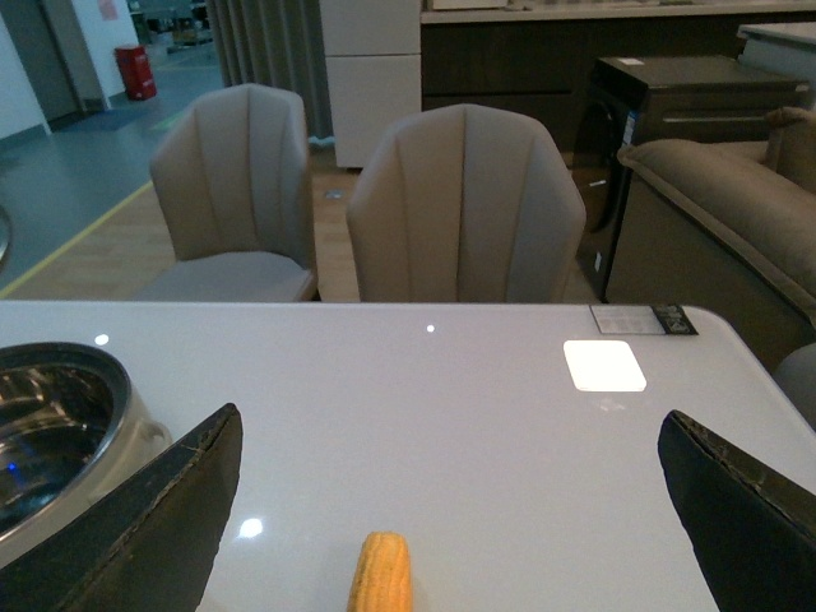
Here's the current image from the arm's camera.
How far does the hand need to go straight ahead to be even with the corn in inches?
5.5
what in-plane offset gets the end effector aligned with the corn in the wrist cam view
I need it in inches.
1.1 left; 11.1 down
